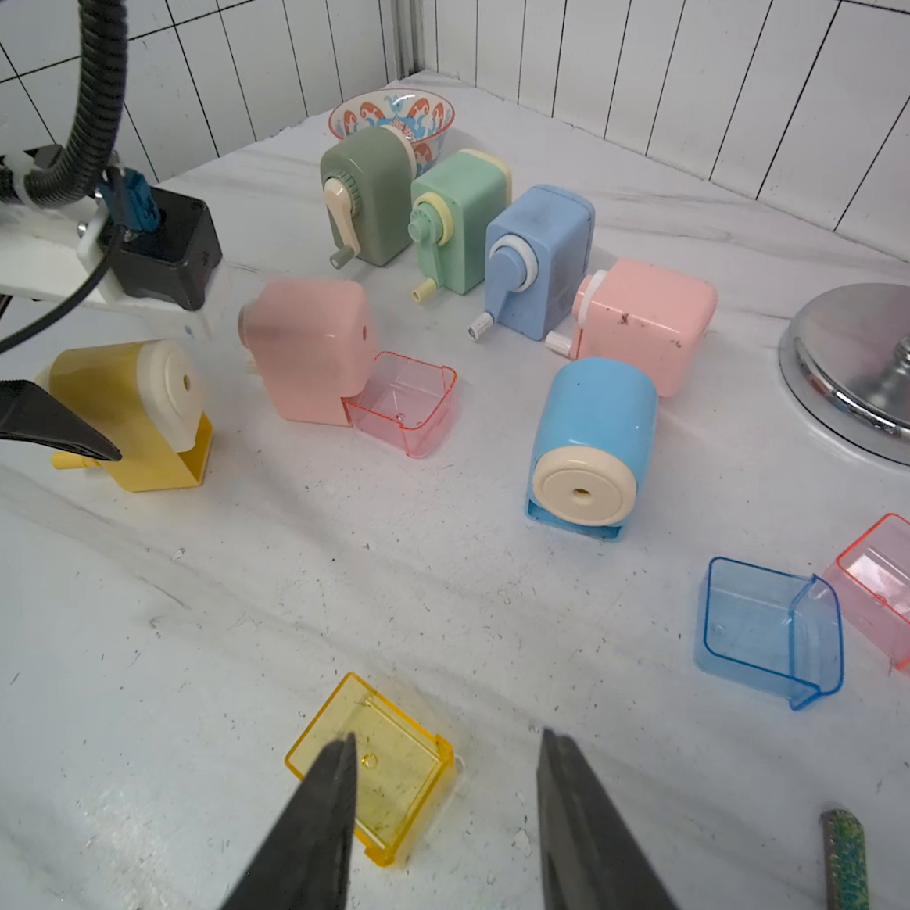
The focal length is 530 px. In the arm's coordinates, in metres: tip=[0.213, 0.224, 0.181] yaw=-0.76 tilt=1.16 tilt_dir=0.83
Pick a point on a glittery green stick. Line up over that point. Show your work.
Glittery green stick: at (843, 868)
Going straight down, the gripper lands at: (464, 865)
Gap right in the image ~ 0.154 m
Gap up in the image ~ -0.001 m
Image right, in the arm's axes = (cos(yaw), sin(yaw)) = (cos(-0.76), sin(-0.76)) = (0.725, -0.689)
Image up, in the arm's axes = (-sin(yaw), cos(yaw)) = (0.689, 0.725)
Move = gap right * image right + gap up * image up = 0.154 * (0.725, -0.689) + (-0.001) * (0.689, 0.725) = (0.111, -0.107) m
Target = tip + move = (0.213, 0.224) + (0.111, -0.107) = (0.324, 0.117) m
Length of the move = sqrt(0.111**2 + (-0.107)**2) = 0.154 m
Lined up before the move (within 0.02 m)? 0.154 >= 0.02, so no
